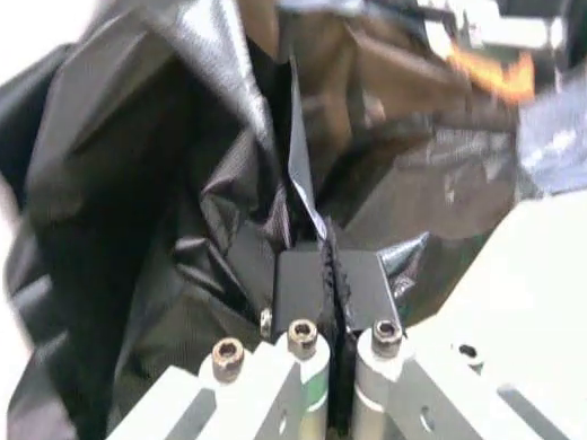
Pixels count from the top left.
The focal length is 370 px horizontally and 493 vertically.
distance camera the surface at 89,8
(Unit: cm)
About 24.8 centimeters
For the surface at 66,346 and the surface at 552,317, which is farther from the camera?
The surface at 552,317
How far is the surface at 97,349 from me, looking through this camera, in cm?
About 19.2 centimeters
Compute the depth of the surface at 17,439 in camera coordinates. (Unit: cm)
About 19.1 centimeters
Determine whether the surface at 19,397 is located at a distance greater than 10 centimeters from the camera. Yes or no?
Yes
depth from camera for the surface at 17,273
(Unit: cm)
About 18.4 centimeters
